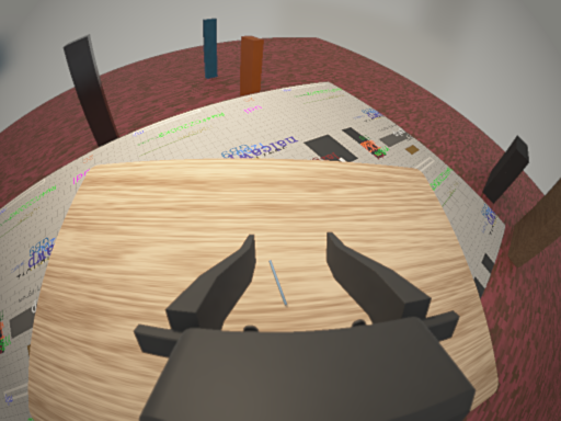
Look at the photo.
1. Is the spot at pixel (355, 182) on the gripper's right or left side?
right
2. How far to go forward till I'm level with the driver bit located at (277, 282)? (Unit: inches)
1.8
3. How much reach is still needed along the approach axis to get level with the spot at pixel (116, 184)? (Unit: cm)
12.2
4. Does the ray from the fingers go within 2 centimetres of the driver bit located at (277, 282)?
no
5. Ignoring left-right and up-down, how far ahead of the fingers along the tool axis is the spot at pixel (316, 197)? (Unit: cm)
13.7
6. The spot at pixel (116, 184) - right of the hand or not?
no
